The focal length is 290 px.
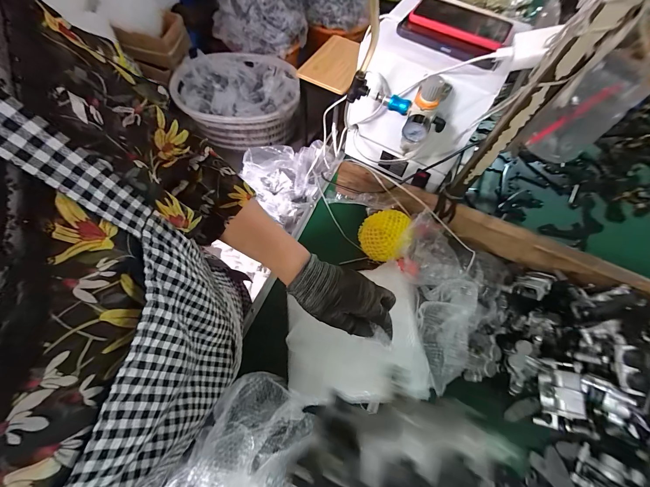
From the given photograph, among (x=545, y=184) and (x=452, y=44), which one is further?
(x=545, y=184)

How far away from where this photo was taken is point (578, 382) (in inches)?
18.60

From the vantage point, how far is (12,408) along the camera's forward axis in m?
0.140

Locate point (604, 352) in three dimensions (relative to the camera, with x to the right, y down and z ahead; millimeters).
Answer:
(483, 189, 497)

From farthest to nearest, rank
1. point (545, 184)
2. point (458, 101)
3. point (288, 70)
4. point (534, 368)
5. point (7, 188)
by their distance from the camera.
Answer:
point (288, 70)
point (545, 184)
point (534, 368)
point (458, 101)
point (7, 188)

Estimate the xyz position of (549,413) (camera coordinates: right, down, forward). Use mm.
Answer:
(384, 292, 492)

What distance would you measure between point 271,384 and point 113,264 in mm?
331

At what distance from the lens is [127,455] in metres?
0.180

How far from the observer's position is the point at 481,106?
0.452 m

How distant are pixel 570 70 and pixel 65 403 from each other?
0.538 meters

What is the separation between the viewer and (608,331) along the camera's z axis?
489 mm

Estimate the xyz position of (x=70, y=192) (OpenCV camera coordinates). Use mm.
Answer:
(-146, -29, 165)

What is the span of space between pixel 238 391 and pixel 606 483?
1.865 feet

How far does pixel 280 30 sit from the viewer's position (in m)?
1.494

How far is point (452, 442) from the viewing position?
173mm

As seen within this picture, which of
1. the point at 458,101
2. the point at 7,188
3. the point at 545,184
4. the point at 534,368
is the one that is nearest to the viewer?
the point at 7,188

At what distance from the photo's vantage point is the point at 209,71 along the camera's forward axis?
1473 mm

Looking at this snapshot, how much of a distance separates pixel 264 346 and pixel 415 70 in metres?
0.761

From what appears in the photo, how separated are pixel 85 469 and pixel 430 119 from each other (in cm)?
53.6

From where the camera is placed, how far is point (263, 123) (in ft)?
4.540

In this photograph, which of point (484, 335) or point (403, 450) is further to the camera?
point (484, 335)

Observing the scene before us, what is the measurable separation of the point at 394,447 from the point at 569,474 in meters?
0.525
